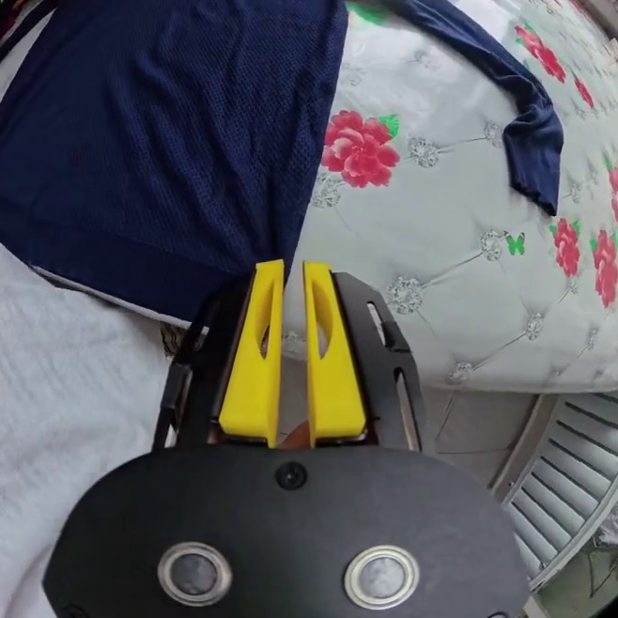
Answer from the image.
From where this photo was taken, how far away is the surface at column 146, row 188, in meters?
About 0.197 m from the camera.
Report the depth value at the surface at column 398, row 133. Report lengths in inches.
Estimated at 8.6 in.
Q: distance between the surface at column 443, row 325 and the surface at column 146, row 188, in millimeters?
They're about 315 mm apart.
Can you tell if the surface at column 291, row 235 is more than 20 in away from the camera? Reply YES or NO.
NO
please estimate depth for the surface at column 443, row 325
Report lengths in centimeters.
That's 24.5 cm.
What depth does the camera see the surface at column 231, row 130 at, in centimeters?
Around 19.8 cm.
